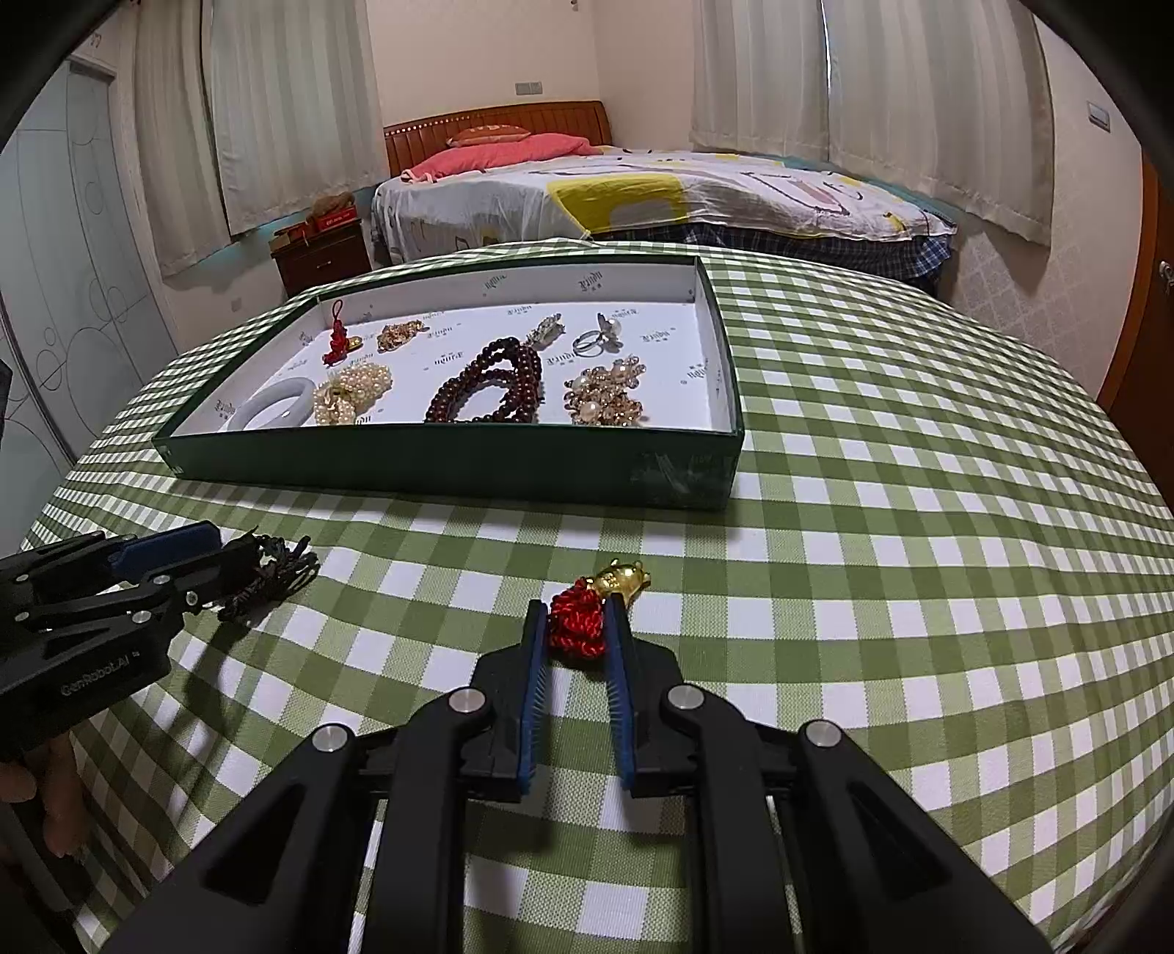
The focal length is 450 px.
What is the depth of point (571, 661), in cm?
12.1
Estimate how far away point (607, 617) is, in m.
0.11
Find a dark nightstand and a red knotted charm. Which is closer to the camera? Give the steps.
Dark nightstand: pixel (336, 253), depth ≈ 167.3 cm
Red knotted charm: pixel (577, 610), depth ≈ 11.4 cm
Comparison: 11.4 < 167.3
Closer: red knotted charm
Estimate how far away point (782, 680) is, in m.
0.11
